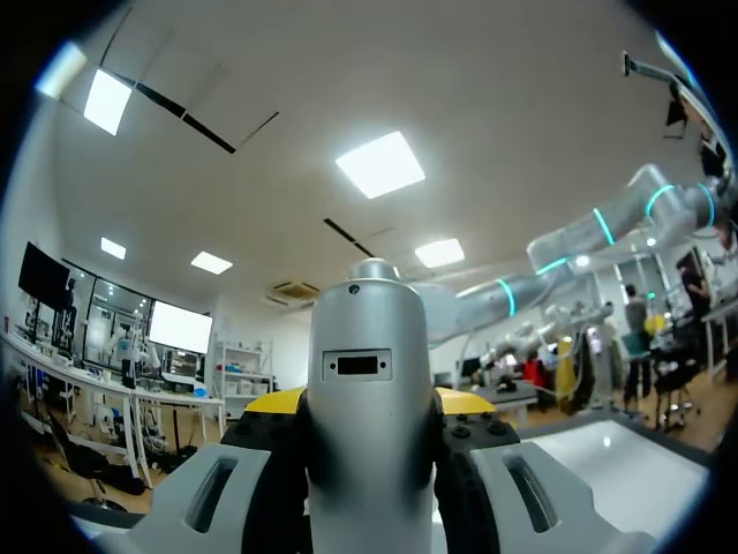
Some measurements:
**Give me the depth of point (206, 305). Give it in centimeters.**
~439 cm

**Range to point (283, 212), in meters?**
~2.44 m

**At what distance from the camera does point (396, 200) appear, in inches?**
~95 in

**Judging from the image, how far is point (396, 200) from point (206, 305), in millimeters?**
~4528 mm

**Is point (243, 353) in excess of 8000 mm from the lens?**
nope

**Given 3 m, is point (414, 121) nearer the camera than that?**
yep

